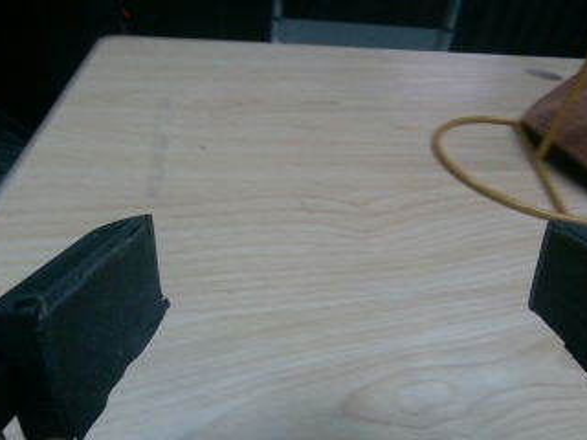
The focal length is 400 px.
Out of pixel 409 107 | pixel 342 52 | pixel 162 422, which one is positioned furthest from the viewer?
pixel 342 52

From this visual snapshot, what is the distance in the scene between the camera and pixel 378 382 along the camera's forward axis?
151 millimetres

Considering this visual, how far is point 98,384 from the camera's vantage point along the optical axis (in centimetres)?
6.9

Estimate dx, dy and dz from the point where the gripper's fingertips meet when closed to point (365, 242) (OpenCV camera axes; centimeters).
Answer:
(2.6, 0.5, 10.3)

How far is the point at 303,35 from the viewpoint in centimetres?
168.7

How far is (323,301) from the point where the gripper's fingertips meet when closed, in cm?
7.4

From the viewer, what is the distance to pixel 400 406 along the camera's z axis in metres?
0.14

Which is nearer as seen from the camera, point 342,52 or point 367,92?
point 367,92

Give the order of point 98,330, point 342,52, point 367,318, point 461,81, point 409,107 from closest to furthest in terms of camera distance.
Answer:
point 98,330 → point 367,318 → point 409,107 → point 461,81 → point 342,52

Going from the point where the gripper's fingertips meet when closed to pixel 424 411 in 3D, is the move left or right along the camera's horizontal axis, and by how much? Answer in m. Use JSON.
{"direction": "right", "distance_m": 0.034}

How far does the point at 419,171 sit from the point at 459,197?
3.7 centimetres

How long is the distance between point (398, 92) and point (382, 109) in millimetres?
55

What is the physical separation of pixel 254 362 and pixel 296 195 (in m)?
0.12

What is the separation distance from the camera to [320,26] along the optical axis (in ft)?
5.49

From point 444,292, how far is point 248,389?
0.10 metres

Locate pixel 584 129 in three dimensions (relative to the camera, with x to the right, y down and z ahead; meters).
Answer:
(0.213, -0.067, 0.282)

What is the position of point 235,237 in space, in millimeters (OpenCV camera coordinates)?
(-30, 9, 212)

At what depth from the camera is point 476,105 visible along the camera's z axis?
40.0 cm

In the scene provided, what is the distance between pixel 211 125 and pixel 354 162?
118mm

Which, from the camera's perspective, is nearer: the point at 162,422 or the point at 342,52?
the point at 162,422

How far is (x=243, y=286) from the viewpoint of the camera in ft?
0.61

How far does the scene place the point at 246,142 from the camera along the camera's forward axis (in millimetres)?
300

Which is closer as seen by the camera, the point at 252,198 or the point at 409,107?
the point at 252,198

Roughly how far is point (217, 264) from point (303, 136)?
155 mm

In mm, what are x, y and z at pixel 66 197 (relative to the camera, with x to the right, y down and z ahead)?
(-128, -13, 229)

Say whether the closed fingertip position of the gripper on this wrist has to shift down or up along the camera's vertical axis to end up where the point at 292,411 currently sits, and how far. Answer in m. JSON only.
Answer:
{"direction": "down", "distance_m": 0.060}

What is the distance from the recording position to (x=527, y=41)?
1735 mm
